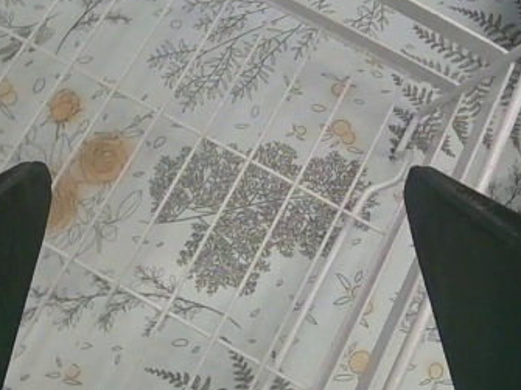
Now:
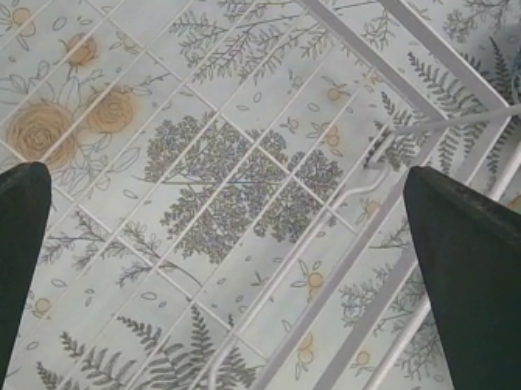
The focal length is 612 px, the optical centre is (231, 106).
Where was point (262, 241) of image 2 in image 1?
[291, 262]
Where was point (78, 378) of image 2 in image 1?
out of view
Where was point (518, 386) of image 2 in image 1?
on the gripper
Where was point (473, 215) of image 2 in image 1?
on the gripper
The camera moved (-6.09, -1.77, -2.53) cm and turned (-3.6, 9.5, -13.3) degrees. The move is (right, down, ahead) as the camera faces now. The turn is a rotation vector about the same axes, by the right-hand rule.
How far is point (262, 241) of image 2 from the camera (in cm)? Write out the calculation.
Match in image 1: (291, 262)
Lens distortion: small
With the camera's turn undone = (291, 262) rotated by (3.6, -9.5, 13.3) degrees = (157, 220)
Disparity in x = 157 - 262 = -105 px
Pixels from centre = 157 - 231 = -74 px
Depth = (focal length · move right - pixels from centre · move ahead) / disparity = (612 · (-6.09) - (-74) · (-2.53)) / (-105) = (-3727.08 - 187.22) / (-105) = -3914.3 / (-105) = 37.3 cm
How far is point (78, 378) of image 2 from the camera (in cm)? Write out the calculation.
Match in image 1: out of view, so can't triangulate
Depth ≈ 33.2 cm
